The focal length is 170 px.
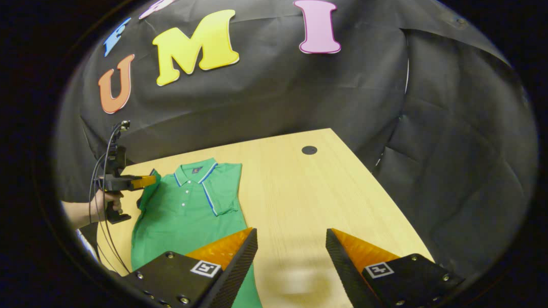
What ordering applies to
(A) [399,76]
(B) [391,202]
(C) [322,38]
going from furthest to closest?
(A) [399,76] → (C) [322,38] → (B) [391,202]

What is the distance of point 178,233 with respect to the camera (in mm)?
319

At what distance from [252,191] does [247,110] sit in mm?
355

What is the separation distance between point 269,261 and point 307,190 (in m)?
0.22

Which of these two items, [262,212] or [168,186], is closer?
[262,212]

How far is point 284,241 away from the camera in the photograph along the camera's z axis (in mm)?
285

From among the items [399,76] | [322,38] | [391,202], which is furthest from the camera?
[399,76]

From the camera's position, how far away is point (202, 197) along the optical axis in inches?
16.84

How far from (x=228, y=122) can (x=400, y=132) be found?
0.82m

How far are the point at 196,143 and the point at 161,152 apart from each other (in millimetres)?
214

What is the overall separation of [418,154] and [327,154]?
19.99 inches

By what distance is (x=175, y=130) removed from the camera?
0.62m

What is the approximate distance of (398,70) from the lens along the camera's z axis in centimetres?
48.6

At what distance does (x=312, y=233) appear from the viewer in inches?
11.42

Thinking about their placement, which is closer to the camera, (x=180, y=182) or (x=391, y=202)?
(x=391, y=202)

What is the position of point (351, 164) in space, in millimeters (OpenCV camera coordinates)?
(233, 35, 450)

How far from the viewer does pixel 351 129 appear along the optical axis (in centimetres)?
68.3

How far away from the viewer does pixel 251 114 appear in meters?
0.62

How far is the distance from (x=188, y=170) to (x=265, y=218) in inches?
15.09

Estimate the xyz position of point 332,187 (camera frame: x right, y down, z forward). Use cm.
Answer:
(15.0, 9.7, 38.9)

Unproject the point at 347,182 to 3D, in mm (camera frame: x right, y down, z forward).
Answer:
(191, 86, 391)

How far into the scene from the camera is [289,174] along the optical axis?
1.529 ft

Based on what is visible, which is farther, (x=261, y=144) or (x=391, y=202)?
(x=261, y=144)
